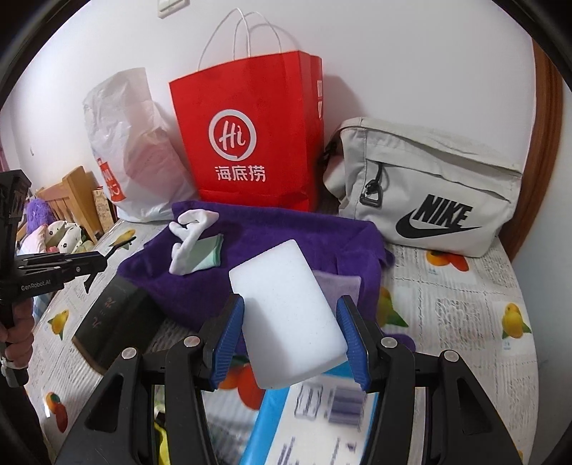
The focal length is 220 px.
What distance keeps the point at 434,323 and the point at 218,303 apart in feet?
0.897

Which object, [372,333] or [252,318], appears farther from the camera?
[252,318]

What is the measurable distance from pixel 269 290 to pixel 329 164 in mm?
285

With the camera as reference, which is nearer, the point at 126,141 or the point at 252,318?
the point at 252,318

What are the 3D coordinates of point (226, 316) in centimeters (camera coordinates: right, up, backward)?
(-2.9, -3.2, -9.1)

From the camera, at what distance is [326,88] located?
0.317m

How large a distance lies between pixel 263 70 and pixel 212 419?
1.345 ft

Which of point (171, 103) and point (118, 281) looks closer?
point (118, 281)

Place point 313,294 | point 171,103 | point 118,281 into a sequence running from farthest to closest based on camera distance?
point 171,103 > point 118,281 > point 313,294

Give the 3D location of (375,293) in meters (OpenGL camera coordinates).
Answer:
(0.092, -0.055, -0.224)

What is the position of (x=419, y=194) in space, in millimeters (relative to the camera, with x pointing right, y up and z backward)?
(175, 66, -257)

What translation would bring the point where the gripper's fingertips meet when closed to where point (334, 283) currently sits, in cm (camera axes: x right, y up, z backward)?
(5.0, -1.1, -12.4)

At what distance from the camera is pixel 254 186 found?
13.63 inches

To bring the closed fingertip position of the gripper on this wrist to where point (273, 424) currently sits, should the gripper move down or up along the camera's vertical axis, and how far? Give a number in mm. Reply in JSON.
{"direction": "down", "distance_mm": 91}

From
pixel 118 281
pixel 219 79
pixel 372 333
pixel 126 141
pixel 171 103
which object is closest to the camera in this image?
pixel 372 333

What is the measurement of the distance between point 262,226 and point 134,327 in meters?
0.247

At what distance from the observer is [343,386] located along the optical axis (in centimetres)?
13.3

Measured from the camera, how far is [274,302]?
0.374ft

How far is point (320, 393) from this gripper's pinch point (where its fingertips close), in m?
0.075

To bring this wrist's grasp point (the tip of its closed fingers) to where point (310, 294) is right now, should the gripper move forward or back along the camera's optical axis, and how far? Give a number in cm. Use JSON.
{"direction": "back", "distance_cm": 1.9}

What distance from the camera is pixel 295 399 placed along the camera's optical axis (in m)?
0.130

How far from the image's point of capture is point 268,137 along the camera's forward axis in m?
0.285

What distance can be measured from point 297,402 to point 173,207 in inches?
14.97

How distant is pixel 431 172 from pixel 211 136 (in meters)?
0.332

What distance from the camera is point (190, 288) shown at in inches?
10.96

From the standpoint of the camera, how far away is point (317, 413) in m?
0.120

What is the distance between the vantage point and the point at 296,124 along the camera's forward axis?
10.36 inches
